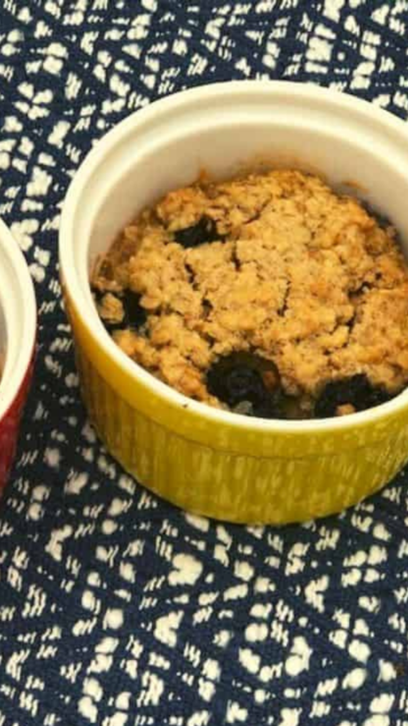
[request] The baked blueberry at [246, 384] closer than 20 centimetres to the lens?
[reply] No
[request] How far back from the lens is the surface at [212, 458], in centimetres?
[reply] 43.4 centimetres
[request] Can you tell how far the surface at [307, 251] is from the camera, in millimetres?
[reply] 458 millimetres
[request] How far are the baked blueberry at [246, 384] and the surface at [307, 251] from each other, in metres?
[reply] 0.038 metres
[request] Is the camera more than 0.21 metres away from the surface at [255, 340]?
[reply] Yes
